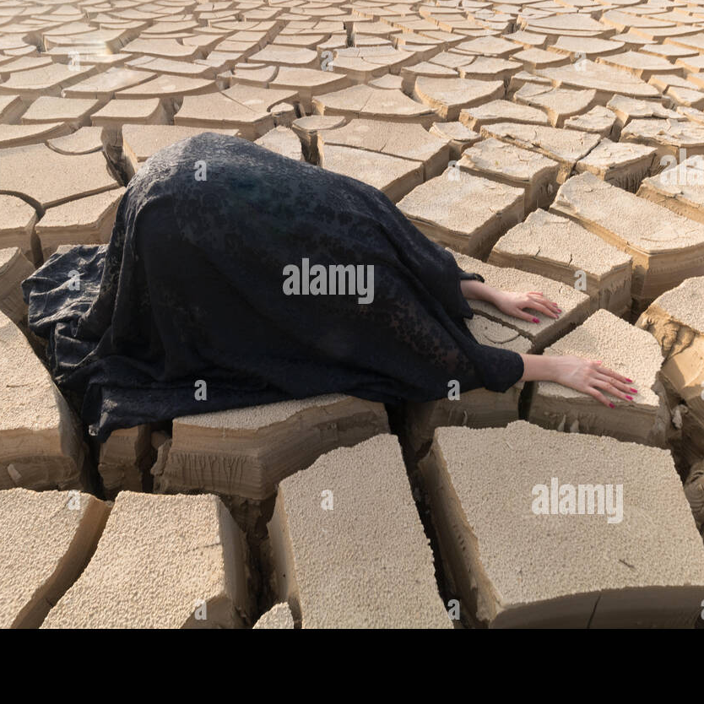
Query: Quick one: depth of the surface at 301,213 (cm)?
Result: Approx. 122.9 cm.
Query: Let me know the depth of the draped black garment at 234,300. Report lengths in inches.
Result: Approx. 50.7 in.
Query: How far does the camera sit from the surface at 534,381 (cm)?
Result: Approx. 132.9 cm.
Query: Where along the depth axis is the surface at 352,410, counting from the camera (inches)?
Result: Approx. 51.7 in.
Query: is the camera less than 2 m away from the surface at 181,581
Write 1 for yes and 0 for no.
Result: 1
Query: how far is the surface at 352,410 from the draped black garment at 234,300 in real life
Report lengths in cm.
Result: Approx. 30.4 cm.
